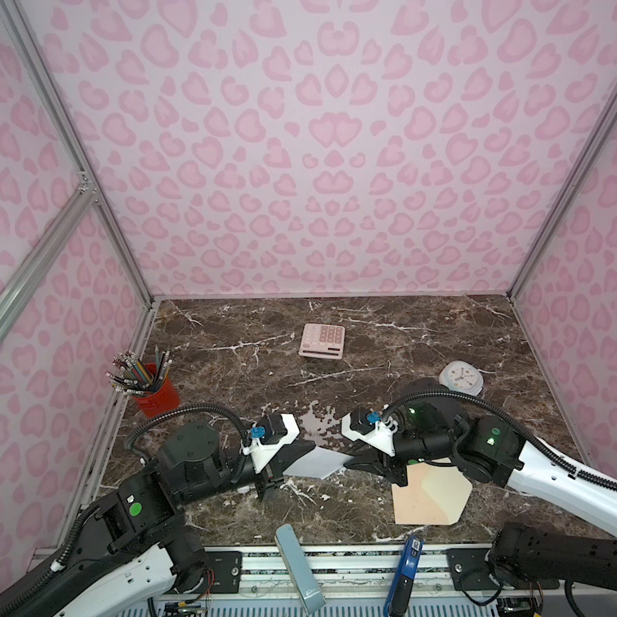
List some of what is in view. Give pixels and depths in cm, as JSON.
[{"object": "coloured pencils bundle", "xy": [129, 375], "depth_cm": 86.4}, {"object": "pink calculator", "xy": [321, 341], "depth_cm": 109.3}, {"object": "blue utility knife", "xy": [402, 585], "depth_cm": 72.0}]
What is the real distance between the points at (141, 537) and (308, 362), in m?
0.653
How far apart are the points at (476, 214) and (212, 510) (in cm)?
99.6
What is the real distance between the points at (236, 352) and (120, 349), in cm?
35.5
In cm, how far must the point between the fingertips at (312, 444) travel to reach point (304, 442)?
2.3
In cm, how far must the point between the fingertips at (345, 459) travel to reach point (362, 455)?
5.7
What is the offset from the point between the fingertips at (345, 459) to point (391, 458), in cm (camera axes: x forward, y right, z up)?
-7.9, 6.4, 2.9
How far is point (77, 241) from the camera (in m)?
0.939
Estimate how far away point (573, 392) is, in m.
1.018
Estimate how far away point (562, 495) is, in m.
0.467
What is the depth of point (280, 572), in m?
0.760
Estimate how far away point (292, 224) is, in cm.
107.9
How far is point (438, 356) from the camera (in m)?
1.082
